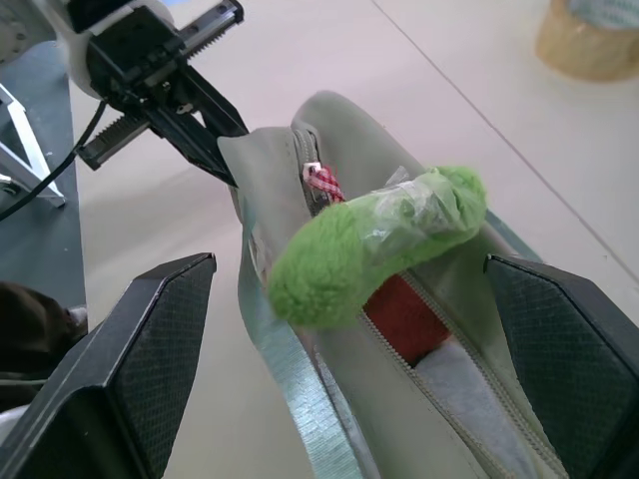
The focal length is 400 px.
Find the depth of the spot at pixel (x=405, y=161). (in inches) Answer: 6.4 inches
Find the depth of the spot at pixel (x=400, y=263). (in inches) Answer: 4.8 inches
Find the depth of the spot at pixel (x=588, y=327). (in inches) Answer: 2.5 inches
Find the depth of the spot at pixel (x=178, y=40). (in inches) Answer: 7.2 inches
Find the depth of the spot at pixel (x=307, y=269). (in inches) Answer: 4.5 inches
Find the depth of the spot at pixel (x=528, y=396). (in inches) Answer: 3.3 inches
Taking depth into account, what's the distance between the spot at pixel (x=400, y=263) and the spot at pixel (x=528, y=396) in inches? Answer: 2.0 inches
